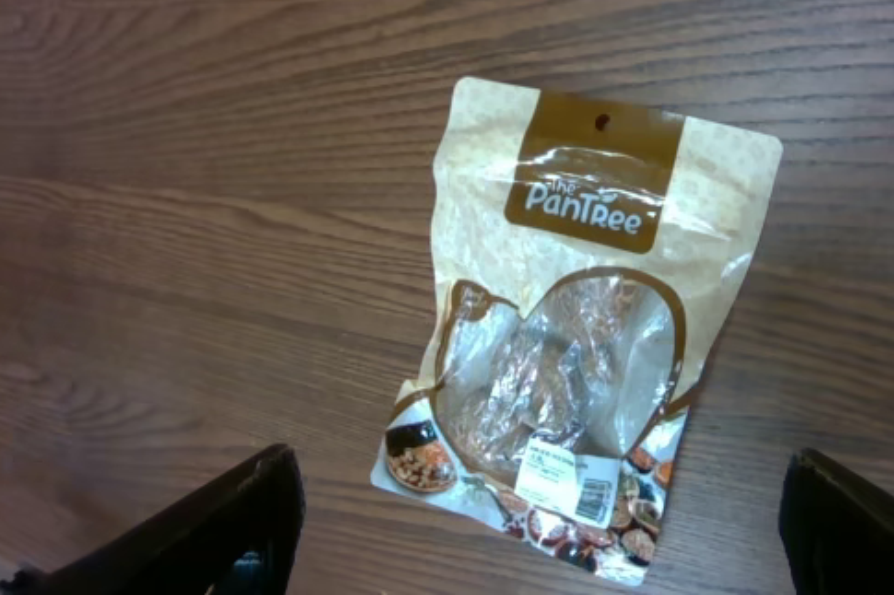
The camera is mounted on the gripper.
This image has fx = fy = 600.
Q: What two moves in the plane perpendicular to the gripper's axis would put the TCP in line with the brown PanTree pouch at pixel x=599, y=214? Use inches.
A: Right 1.1 inches / down 0.9 inches
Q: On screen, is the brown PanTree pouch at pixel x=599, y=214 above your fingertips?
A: Yes
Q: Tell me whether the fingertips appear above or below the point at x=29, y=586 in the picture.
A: Above
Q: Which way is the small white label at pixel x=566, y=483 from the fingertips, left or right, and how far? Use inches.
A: Right 0.5 inches
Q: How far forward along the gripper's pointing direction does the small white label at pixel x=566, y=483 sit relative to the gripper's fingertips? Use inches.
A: Roughly 5.9 inches
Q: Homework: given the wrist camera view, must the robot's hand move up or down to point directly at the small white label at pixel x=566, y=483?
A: Down
